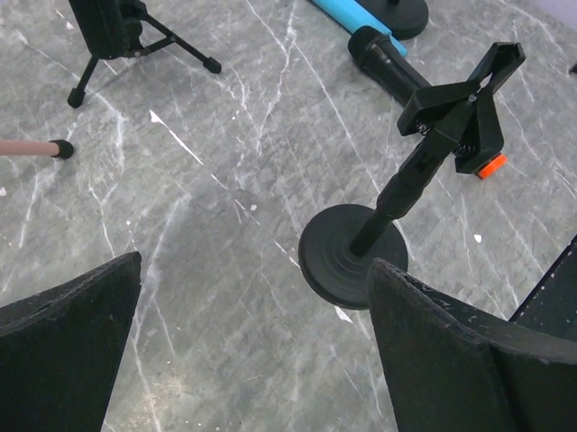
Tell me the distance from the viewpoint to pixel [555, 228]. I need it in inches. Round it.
About 18 in.
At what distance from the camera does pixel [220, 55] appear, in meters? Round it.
About 0.50 m.
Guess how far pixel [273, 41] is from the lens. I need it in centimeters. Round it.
Pixel [273, 41] sits about 53 cm away.
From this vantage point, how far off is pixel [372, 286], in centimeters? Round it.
14 cm from the camera.
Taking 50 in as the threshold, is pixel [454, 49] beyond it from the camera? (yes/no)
No.
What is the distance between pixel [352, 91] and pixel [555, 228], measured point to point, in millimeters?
Roughly 285 mm in a straight line.
